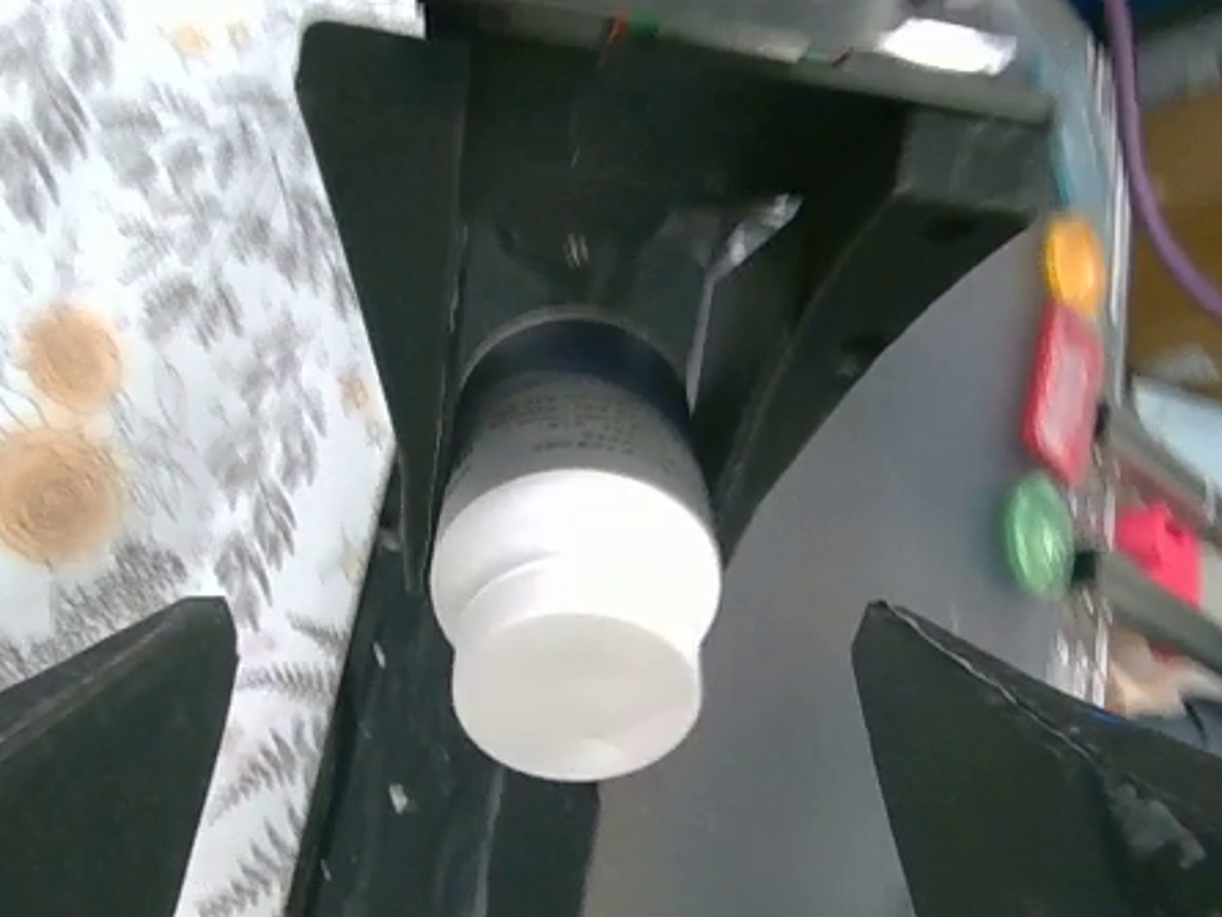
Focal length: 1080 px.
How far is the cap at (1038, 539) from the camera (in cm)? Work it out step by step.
Physical span ~ 8.0 cm
Edge pixels: (1030, 473), (1046, 596)
Apparent span = sqrt((1046 - 1030)**2 + (596 - 473)**2) = 124 px
Depth = focal length * physical span / apparent span = 1080 * 8.0 / 124 = 69.7 cm
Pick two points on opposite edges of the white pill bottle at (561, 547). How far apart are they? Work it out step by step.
Physical span ~ 4.7 cm
Edge pixels: (435, 547), (715, 547)
Apparent span = 715 - 435 = 280 px
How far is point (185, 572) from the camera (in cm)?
34.6
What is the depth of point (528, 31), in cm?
14.2
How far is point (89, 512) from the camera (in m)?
0.328
